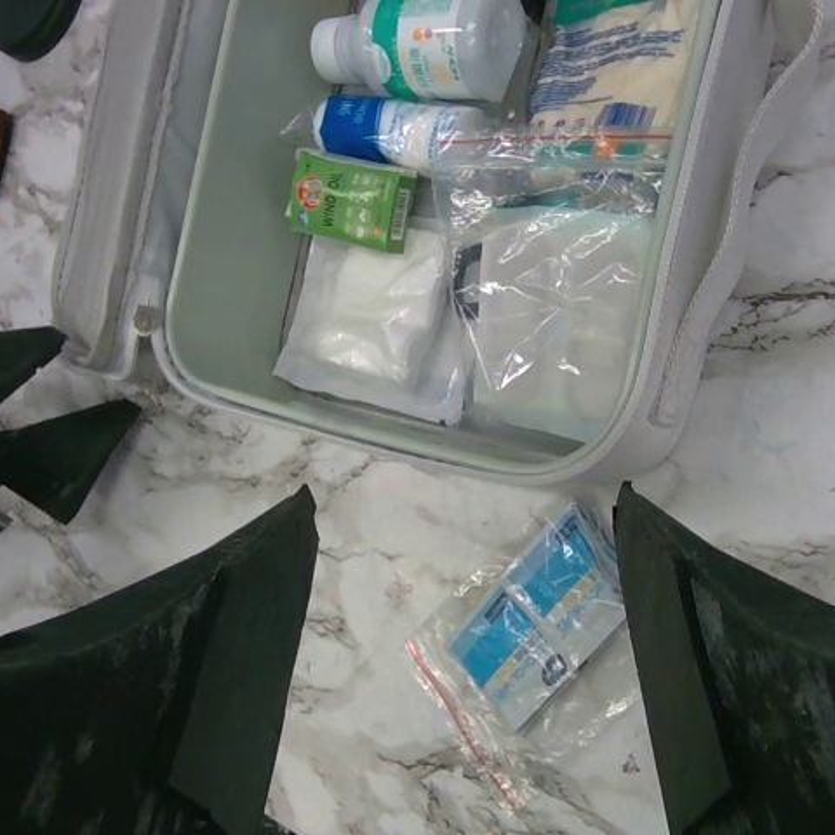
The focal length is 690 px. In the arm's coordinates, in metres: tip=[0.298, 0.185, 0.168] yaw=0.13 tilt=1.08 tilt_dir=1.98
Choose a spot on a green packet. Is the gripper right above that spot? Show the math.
Green packet: pixel (350, 200)
Spot straight below the gripper: (645, 511)
Offset right in the image ≈ -0.115 m
Offset up in the image ≈ 0.141 m
Image right, in the arm's axes = (cos(yaw), sin(yaw)) = (cos(0.13), sin(0.13)) = (0.992, 0.130)
Image up, in the arm's axes = (-sin(yaw), cos(yaw)) = (-0.130, 0.992)
Move = offset right × image right + offset up × image up = -0.115 × (0.992, 0.130) + 0.141 × (-0.130, 0.992) = (-0.132, 0.125) m
Goal = tip + move = (0.298, 0.185) + (-0.132, 0.125) = (0.166, 0.310) m
Distance to move = √((-0.132)² + 0.125²) = 0.182 m
Lined up (within 0.02 m)? 0.182 ≥ 0.02, so no
